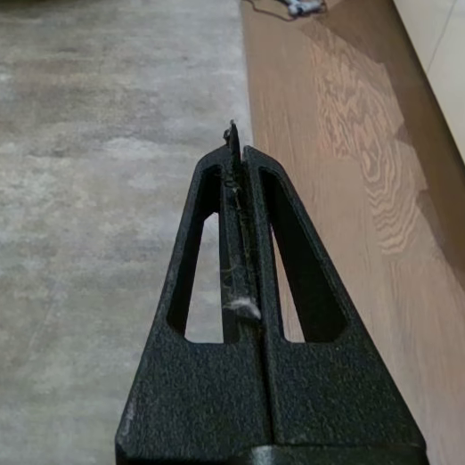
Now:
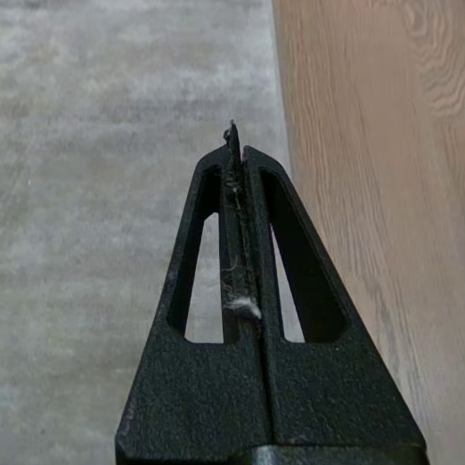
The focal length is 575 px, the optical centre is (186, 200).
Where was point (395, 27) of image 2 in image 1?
[354, 173]
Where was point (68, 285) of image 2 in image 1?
[90, 403]
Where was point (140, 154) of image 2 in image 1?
[146, 289]
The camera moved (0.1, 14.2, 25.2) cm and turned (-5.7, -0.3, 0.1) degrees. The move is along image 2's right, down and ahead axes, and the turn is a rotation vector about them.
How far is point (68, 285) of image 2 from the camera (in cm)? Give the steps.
Same point in image 1: (90, 403)
Lens distortion: small
With the camera's turn undone = (90, 403) rotated by (5.7, 0.3, -0.1) degrees = (96, 341)
Disparity in y = 341 - 285 = 56 px
Pixels from centre = 341 - 200 = 141 px
Depth = (focal length * move down - pixels from centre * move ahead) / disparity = (575 * 14.2 - 141 * 25.2) / 56 = (8165 - 3553.2) / 56 = 4611.8 / 56 = 82.4 cm
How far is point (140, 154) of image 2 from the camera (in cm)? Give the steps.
Same point in image 1: (146, 289)
Lens distortion: small
With the camera's turn undone = (146, 289) rotated by (5.7, 0.3, -0.1) degrees = (150, 231)
Disparity in y = 231 - 154 = 77 px
Pixels from centre = 231 - 200 = 31 px
Depth = (focal length * move down - pixels from centre * move ahead) / disparity = (575 * 14.2 - 31 * 25.2) / 77 = (8165 - 781.2) / 77 = 7383.8 / 77 = 95.9 cm
